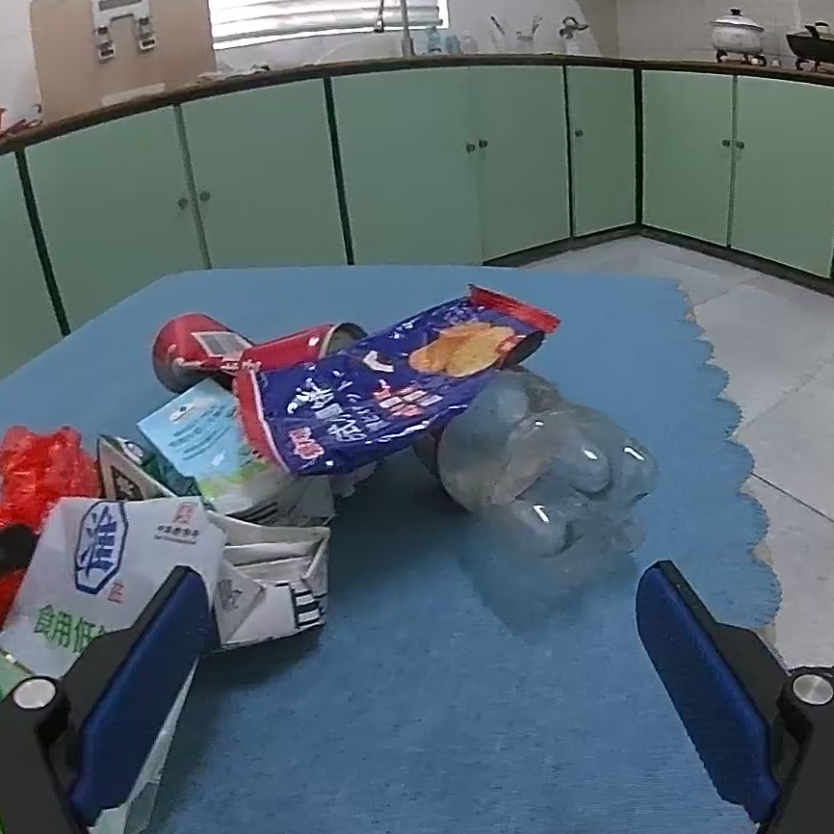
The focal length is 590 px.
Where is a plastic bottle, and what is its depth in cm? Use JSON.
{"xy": [547, 469], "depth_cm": 18.7}
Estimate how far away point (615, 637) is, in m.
0.181
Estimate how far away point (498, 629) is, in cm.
19.2
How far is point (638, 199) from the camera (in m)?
2.316
